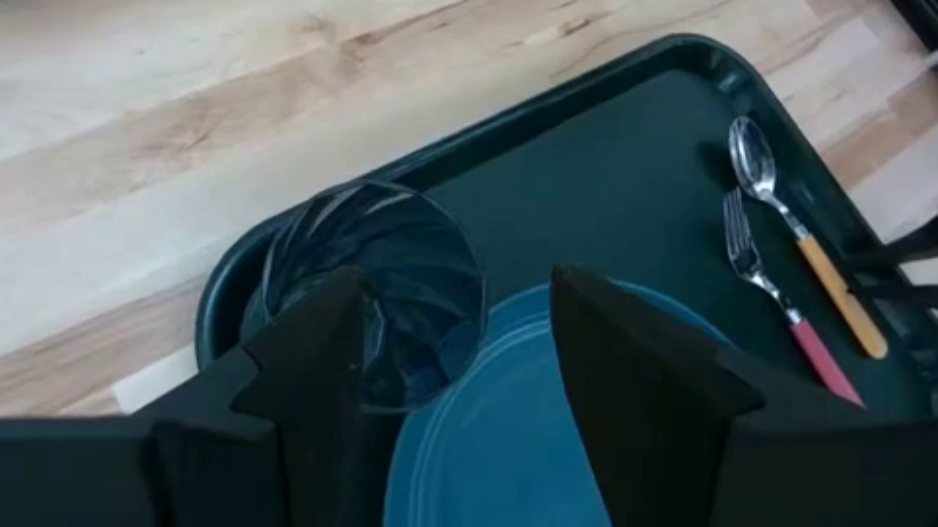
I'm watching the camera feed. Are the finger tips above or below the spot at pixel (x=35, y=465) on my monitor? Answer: In the photo, the finger tips are above the spot at pixel (x=35, y=465).
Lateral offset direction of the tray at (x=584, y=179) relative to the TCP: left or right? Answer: The tray at (x=584, y=179) lies to the gripper's right.
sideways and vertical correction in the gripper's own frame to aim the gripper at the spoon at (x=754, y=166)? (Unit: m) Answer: To line the gripper up with the spoon at (x=754, y=166) in its own frame, it should move 0.257 m right and 0.094 m down.
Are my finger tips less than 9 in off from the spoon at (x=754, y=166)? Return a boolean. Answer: False
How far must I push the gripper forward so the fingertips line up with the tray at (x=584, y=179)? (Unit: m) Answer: Depth-wise, along the approach, the tray at (x=584, y=179) lies in front of the fingers by 0.310 m.
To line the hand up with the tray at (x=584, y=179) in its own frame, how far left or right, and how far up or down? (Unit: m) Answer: The sideways and vertical offset from the gripper's axis to the tray at (x=584, y=179) is 0.116 m right and 0.089 m down.
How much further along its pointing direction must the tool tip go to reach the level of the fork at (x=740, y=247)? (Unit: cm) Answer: In the pointing direction, the distance still to close between the jaws and the fork at (x=740, y=247) is 30.5 cm.
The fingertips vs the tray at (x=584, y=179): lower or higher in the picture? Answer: In the picture, the fingertips appear lower than the tray at (x=584, y=179).
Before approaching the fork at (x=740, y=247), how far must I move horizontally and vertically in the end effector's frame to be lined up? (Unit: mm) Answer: To line the gripper up with the fork at (x=740, y=247) in its own frame, it should move 230 mm right and 138 mm down.
